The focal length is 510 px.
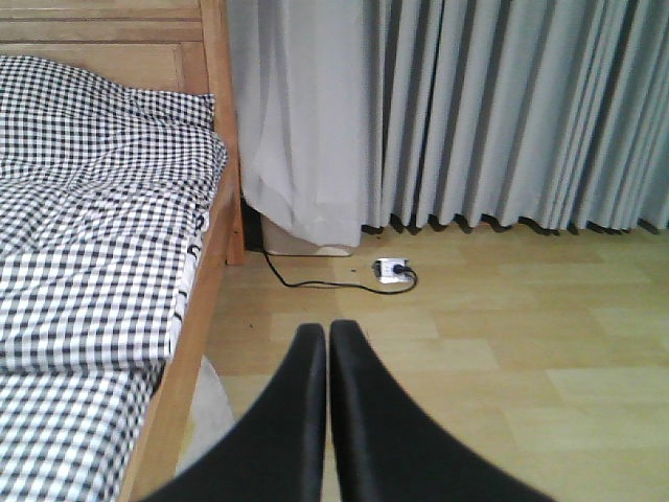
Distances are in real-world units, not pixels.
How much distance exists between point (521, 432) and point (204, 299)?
2.604 ft

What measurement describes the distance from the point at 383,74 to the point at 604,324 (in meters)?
1.025

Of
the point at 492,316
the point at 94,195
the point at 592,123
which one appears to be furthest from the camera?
the point at 592,123

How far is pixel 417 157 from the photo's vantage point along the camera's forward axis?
184.7cm

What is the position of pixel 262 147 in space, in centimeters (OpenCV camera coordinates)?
(-19.2, -25.7, 165.3)

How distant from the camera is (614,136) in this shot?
185.1cm

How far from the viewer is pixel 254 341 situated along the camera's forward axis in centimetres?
146.6

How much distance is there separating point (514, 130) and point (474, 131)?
151 mm

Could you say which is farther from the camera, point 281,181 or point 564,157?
point 564,157

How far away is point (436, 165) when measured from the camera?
186.3 centimetres

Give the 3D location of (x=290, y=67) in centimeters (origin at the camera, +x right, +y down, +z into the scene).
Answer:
(-9.7, -47.3, 152.7)

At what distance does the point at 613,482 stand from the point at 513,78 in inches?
48.12

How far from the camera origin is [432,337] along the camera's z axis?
149.7cm

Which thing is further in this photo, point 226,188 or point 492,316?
point 492,316

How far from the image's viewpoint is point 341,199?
1727mm

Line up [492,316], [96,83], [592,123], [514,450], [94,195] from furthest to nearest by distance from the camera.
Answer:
[592,123] → [492,316] → [96,83] → [514,450] → [94,195]

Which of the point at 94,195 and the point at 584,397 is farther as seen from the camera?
the point at 584,397

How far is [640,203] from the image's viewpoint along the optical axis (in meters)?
1.954

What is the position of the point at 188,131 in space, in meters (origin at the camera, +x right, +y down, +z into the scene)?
(-0.351, -0.254, 1.356)

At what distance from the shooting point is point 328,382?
0.344ft

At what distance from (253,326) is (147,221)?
2.284 feet

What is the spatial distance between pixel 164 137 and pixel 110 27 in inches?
14.21

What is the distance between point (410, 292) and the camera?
1.682 metres
